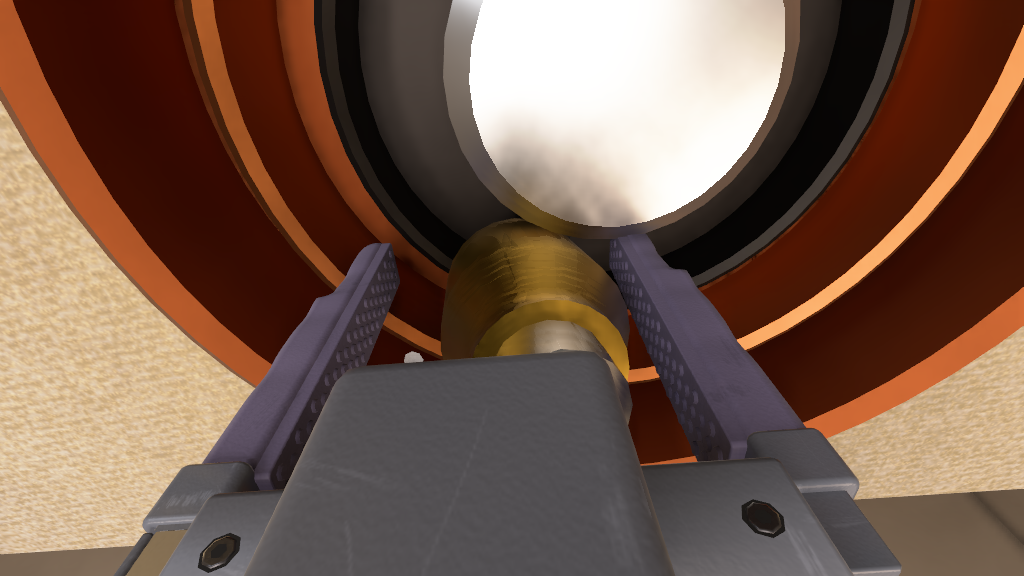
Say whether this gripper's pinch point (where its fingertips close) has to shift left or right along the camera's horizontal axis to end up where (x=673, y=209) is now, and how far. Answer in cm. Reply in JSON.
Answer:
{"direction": "right", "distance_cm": 5.4}

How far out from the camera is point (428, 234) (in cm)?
17.2

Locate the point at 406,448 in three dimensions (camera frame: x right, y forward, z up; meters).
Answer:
(-0.010, 0.040, -0.014)

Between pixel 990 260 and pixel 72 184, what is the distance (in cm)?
28.6

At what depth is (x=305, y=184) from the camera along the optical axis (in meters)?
0.163

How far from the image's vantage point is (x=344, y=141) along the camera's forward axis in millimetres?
149

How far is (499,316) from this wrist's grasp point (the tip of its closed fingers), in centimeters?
6.6

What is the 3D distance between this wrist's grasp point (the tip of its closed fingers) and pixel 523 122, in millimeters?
54

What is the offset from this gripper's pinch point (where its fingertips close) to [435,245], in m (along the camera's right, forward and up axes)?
(-0.026, 0.002, 0.003)

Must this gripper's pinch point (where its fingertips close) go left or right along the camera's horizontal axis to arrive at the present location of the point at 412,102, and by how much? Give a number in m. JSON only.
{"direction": "left", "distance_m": 0.033}

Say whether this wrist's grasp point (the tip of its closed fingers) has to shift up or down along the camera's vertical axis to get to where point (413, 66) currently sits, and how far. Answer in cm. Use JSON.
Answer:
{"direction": "up", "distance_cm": 6.7}

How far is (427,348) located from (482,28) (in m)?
0.112

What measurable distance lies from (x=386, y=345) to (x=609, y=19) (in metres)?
0.158

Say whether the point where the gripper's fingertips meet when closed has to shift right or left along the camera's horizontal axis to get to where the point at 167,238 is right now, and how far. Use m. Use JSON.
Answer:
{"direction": "left", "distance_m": 0.105}

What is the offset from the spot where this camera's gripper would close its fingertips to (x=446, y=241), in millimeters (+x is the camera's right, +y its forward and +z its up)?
(-23, 12, 6)

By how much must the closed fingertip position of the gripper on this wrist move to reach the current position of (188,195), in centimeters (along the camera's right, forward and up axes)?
(-10.7, -1.5, 1.9)

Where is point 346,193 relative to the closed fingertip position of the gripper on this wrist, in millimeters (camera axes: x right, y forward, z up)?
(-65, 17, 26)

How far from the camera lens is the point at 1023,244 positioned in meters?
0.147

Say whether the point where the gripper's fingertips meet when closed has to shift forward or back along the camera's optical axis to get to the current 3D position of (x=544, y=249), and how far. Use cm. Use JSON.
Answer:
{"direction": "back", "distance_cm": 4.6}

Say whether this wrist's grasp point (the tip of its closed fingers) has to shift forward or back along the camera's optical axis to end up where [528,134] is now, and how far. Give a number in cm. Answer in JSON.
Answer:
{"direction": "back", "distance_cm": 4.0}
